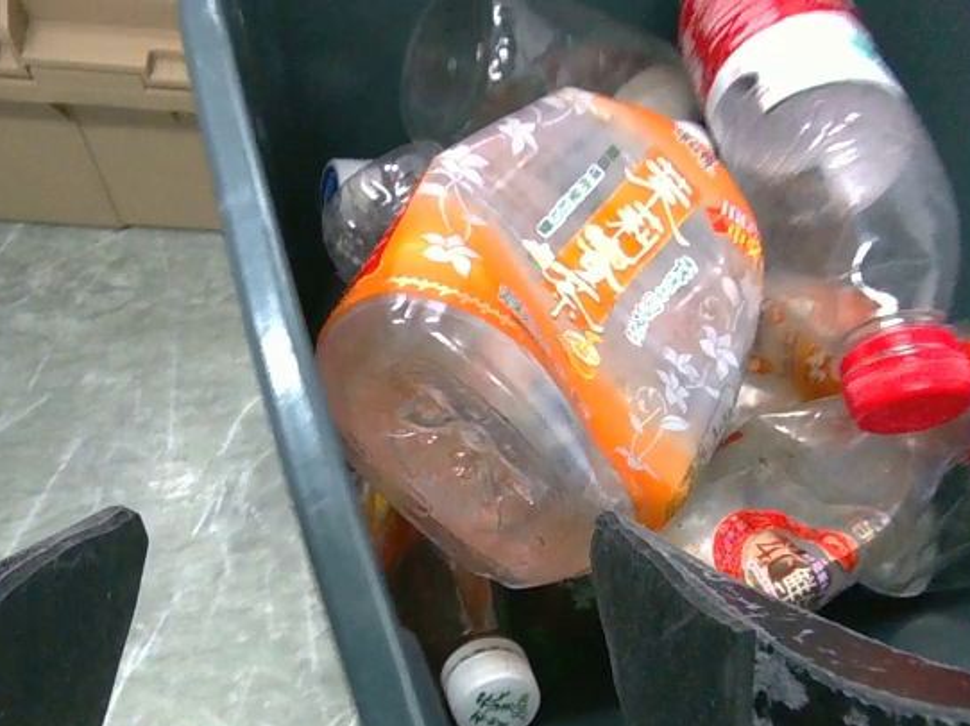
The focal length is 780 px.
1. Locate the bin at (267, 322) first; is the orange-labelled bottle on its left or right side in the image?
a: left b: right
b
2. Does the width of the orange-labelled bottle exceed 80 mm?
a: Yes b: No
a
